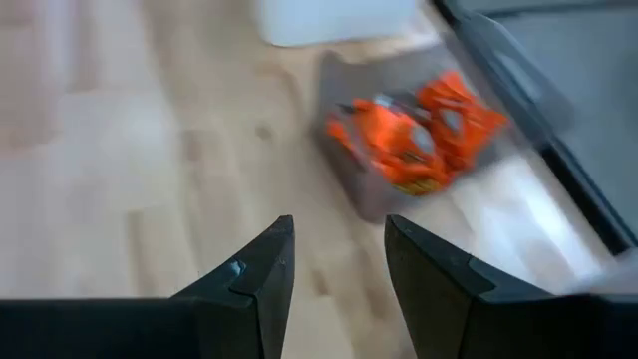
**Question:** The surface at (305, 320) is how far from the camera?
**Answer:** 23.9 centimetres

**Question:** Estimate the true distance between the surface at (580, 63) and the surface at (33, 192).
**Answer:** 239.3 centimetres

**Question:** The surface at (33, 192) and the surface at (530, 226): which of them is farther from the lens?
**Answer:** The surface at (530, 226)

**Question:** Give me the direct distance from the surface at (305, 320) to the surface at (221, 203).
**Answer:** 11.3 centimetres

